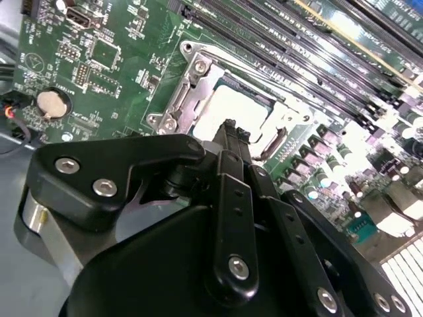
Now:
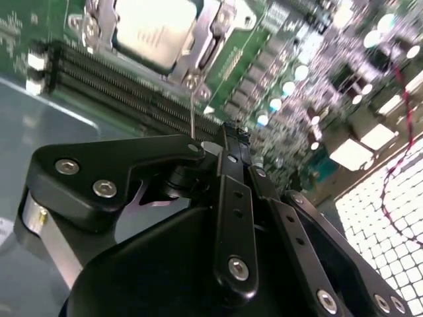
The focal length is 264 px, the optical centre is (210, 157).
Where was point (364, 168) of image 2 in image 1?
[406, 235]
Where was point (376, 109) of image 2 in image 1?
[411, 185]
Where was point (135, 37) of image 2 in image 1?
[210, 132]
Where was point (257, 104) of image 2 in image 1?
[306, 180]
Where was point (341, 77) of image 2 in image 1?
[380, 159]
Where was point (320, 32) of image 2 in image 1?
[371, 131]
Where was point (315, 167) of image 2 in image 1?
[354, 230]
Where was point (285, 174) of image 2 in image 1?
hidden
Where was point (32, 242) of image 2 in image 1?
on the gripper
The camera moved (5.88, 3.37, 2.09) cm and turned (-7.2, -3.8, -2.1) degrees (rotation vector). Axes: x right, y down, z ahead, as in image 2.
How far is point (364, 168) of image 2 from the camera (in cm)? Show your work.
Match in image 1: (406, 235)
Lens distortion: small
With the camera's turn undone = (406, 235) rotated by (7.2, 3.8, 2.1) degrees = (425, 211)
Shift in x = 425 − 364 = 61 px
Pixels from centre = 425 − 210 = 215 px
Depth = (focal length × move right − pixels from centre × move ahead) / shift = (264 × 5.88 − 215 × 2.09) / 61 = (1552.32 − 449.35) / 61 = 1102.97 / 61 = 18.1 cm
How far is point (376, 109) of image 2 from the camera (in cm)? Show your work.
Match in image 1: (411, 185)
Lens distortion: small
With the camera's turn undone = (411, 185) rotated by (7.2, 3.8, 2.1) degrees = (438, 160)
Shift in x = 438 − 376 = 62 px
Pixels from centre = 438 − 210 = 228 px
Depth = (focal length × move right − pixels from centre × move ahead) / shift = (264 × 5.88 − 228 × 2.09) / 62 = (1552.32 − 476.52) / 62 = 1075.8 / 62 = 17.4 cm
